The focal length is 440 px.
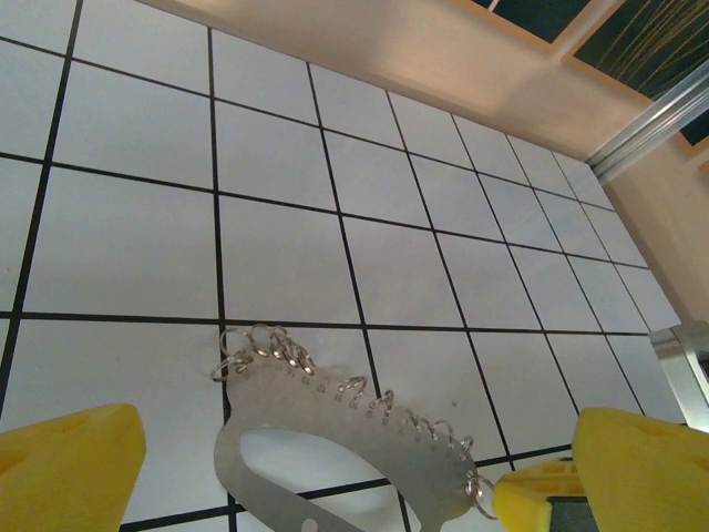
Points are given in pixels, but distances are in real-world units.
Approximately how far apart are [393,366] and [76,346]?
0.191 metres

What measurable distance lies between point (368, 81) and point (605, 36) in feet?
0.999

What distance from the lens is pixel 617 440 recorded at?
8.0 cm

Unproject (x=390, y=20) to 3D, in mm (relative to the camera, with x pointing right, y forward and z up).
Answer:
(41, 465, 265)

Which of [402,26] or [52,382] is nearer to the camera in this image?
[52,382]

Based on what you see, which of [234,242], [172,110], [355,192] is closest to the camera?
[234,242]

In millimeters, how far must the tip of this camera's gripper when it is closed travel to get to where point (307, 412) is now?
173

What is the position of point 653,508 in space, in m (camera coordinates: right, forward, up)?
(0.049, 0.071, -0.039)

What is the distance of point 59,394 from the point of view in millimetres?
204

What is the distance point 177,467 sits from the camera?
0.695ft

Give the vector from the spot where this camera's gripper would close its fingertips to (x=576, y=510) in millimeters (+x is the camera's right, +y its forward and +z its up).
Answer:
(90, 84, -65)

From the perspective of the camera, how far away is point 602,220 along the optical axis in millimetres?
613

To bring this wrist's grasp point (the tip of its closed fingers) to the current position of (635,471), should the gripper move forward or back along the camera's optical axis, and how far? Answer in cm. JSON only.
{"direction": "back", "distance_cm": 1.8}

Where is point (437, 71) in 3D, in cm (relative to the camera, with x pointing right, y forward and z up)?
(10.3, 53.3, 24.1)

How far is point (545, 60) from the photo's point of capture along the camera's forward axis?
1.814 feet

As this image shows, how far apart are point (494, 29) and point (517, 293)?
309 millimetres

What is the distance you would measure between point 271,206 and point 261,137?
0.071 meters

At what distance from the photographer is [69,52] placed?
31.1 centimetres

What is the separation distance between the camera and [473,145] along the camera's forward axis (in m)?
0.539

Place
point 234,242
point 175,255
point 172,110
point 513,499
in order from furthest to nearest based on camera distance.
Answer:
point 172,110 > point 234,242 > point 175,255 > point 513,499

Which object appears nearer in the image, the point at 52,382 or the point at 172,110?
the point at 52,382

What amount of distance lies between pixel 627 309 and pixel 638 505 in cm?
52.0

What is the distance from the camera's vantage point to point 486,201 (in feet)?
1.591

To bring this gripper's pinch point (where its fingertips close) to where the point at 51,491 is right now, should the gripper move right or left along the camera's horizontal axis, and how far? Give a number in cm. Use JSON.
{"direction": "left", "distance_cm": 4.8}

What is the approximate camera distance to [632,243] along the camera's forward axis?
0.622m

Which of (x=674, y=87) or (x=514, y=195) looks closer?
(x=514, y=195)

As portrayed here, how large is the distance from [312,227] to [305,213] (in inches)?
0.54
